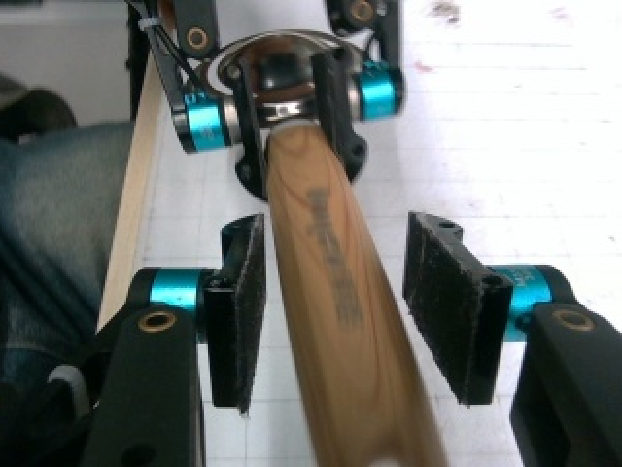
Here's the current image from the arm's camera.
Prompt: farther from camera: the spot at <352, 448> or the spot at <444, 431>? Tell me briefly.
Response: I'd go with the spot at <444, 431>.

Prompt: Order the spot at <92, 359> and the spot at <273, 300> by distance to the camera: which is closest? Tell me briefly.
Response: The spot at <92, 359>, it seems.

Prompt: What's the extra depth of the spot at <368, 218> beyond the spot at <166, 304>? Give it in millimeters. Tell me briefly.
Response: My estimate is 126 millimetres.

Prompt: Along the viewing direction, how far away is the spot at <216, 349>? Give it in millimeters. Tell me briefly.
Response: It's about 69 millimetres away.

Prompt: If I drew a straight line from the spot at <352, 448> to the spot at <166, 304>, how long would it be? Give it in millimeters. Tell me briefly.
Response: 37 millimetres or so.

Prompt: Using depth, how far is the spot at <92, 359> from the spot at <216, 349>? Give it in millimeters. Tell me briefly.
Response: About 19 millimetres, straight-line.

